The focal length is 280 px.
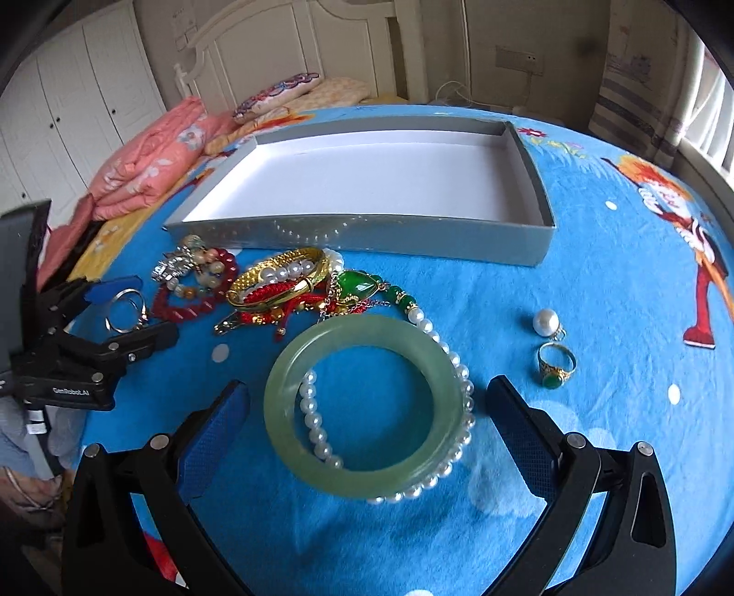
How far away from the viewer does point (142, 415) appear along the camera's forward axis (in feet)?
0.423

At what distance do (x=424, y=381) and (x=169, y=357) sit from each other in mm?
161

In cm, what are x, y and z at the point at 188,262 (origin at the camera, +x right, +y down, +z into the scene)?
(-13.5, -3.1, 18.0)

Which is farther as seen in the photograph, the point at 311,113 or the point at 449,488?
the point at 311,113

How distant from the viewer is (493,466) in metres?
0.094

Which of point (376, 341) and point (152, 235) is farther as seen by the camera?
point (152, 235)

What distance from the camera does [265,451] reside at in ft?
0.369

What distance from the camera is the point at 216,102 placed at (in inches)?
46.77

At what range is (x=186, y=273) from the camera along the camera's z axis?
0.181 m

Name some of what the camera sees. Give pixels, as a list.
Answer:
- ring [556,366]
- jade bangle [367,403]
- pearl strand [316,426]

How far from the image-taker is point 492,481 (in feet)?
0.295

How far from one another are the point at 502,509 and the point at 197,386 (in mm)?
166

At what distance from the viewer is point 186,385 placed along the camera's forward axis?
0.138 meters

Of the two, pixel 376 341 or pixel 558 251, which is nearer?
pixel 376 341

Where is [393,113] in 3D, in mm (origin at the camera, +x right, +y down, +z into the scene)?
(35, -276, 342)

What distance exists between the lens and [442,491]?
9.2 cm

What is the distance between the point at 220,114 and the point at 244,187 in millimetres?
1237

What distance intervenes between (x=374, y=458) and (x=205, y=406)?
0.314 feet
